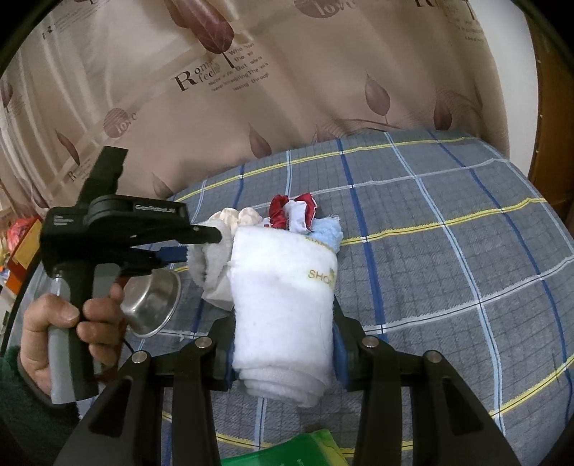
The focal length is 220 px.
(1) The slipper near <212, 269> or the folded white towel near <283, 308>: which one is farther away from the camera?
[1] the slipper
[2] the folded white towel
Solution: 1
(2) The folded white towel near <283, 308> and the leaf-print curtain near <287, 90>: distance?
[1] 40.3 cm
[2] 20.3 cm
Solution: 1
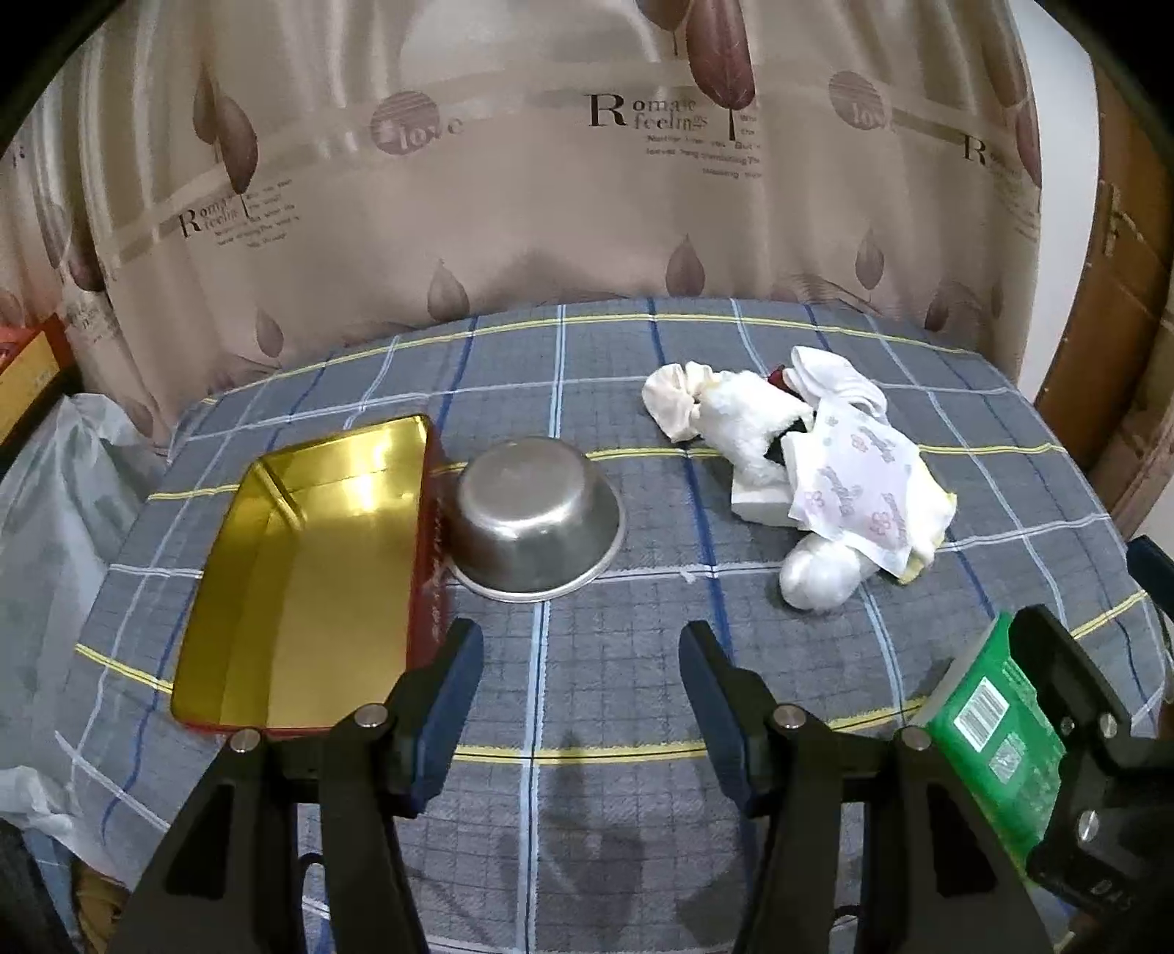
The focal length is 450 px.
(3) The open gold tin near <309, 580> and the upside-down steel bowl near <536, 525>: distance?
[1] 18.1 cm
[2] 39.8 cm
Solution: 1
